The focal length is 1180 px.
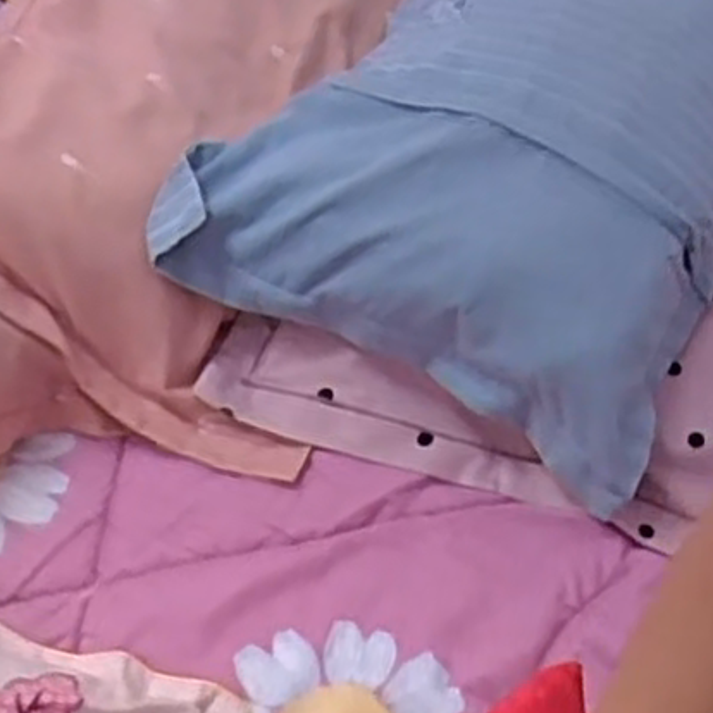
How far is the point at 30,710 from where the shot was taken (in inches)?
31.52

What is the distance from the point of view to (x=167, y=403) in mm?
966

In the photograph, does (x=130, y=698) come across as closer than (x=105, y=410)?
Yes

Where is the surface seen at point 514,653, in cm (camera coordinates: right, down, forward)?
(11.4, 21.5, 85.5)

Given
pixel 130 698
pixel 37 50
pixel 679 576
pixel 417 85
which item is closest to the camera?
pixel 679 576

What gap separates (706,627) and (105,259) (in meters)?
0.641

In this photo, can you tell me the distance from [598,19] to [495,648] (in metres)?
0.500

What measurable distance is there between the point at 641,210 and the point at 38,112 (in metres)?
0.482

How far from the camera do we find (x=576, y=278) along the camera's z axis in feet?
2.864

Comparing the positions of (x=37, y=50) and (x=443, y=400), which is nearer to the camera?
(x=443, y=400)

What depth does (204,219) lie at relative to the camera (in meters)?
0.907

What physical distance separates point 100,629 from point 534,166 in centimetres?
47.4

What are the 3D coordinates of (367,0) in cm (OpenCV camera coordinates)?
(1.1, -34.2, 112.6)

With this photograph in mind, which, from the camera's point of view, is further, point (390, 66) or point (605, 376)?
point (390, 66)

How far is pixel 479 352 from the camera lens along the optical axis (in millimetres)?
871

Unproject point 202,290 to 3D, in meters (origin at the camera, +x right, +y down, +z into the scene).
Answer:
(-0.121, -0.052, 0.939)

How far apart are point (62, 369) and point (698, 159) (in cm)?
53.2

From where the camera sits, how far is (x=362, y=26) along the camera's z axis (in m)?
1.125

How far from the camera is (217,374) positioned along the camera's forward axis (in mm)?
971

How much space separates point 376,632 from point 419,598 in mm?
41

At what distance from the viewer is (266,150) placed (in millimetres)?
950

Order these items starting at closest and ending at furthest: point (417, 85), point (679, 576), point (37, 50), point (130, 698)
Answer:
point (679, 576), point (130, 698), point (417, 85), point (37, 50)

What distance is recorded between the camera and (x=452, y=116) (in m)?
0.901
